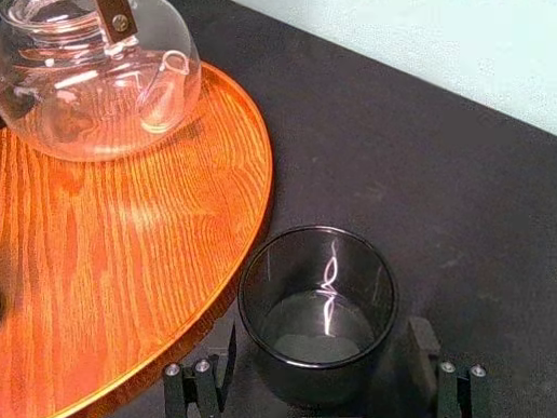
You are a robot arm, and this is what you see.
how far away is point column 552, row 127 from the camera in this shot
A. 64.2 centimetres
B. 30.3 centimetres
B.

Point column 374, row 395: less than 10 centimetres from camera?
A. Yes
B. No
B.

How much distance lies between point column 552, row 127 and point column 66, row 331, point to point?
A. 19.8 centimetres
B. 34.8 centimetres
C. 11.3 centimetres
B.

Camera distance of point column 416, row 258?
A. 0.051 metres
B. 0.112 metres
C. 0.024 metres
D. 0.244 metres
D.

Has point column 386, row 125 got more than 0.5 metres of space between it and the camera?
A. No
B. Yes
A.

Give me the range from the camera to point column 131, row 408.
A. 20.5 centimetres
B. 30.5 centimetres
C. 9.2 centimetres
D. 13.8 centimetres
A.

